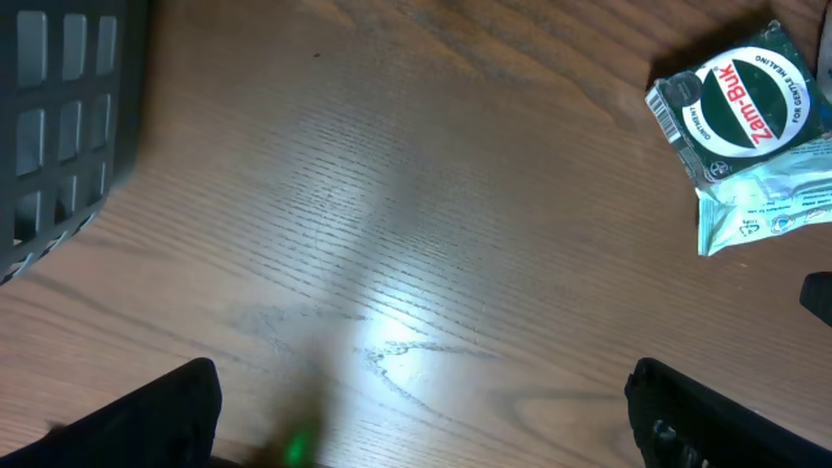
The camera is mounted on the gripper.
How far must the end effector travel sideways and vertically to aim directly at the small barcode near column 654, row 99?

It needs 13.1 cm to the right and 3.8 cm up.

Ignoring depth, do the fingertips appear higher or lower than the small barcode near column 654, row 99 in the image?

In the image, the fingertips appear lower than the small barcode near column 654, row 99.

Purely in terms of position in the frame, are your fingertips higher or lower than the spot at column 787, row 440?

The fingertips are higher in the frame.

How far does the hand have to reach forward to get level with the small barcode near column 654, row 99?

17.1 cm.

